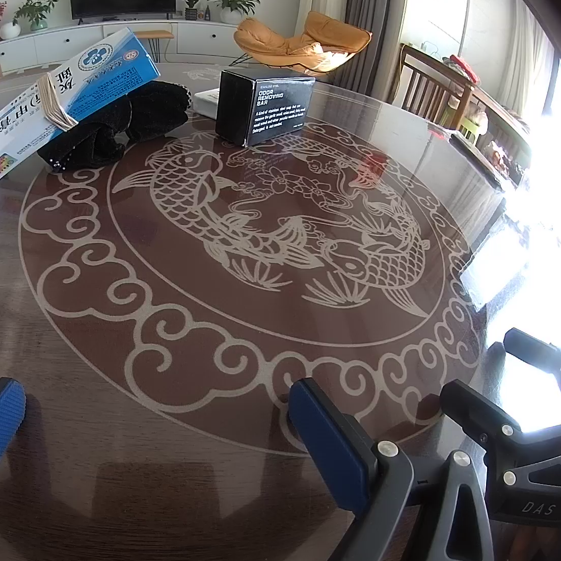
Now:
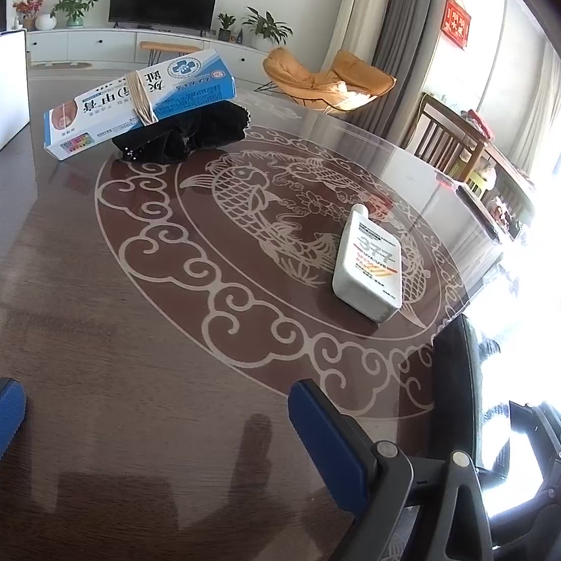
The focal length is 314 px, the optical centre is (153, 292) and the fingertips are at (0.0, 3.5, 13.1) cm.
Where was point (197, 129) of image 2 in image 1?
[130, 119]
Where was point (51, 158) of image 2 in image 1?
out of view
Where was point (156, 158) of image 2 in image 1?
[87, 162]
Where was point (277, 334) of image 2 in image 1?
[222, 363]
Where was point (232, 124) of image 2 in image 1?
[170, 106]
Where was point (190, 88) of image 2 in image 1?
[102, 79]
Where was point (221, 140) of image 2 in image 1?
[162, 126]
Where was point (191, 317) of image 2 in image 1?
[112, 356]
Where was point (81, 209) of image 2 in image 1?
[10, 237]
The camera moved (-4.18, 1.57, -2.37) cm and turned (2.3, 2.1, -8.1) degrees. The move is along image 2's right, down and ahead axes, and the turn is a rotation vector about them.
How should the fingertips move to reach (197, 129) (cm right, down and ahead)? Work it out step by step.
In image 1: (130, 119)
Lens distortion: too large to triangulate
Estimated depth ≈ 22.4 cm
Right of the camera ≈ 3.5 cm
Down from the camera ≈ -13.0 cm
From the fingertips = (right, down, depth) − fingertips = (3.5, -13.0, 22.4) − (0.0, 3.5, 13.1) = (3.5, -16.5, 9.3) cm
Between the fingers? no
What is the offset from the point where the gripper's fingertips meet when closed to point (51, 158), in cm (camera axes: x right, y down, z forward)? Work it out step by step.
In image 1: out of view, so can't triangulate
Estimated depth ≈ 22.1 cm
Right of the camera ≈ -8.0 cm
Down from the camera ≈ -10.5 cm
From the fingertips = (right, down, depth) − fingertips = (-8.0, -10.5, 22.1) − (0.0, 3.5, 13.1) = (-8.0, -14.0, 9.0) cm
Between the fingers? no
